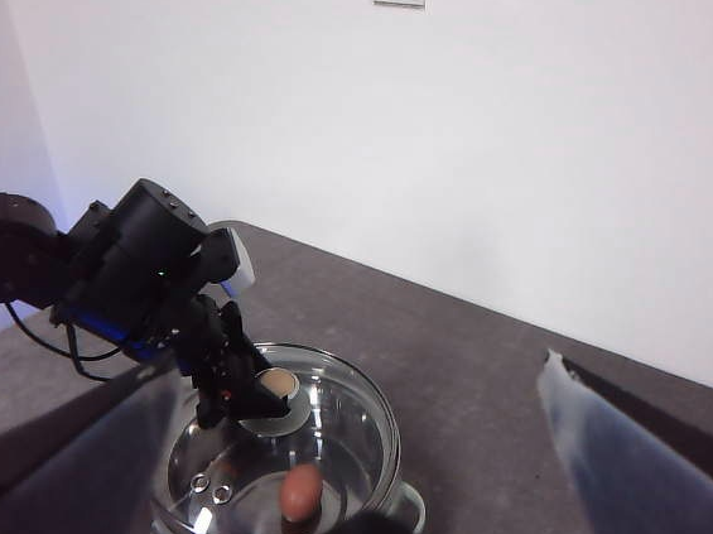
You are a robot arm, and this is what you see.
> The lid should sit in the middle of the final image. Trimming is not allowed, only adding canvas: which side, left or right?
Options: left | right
left
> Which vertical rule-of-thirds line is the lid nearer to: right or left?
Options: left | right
left
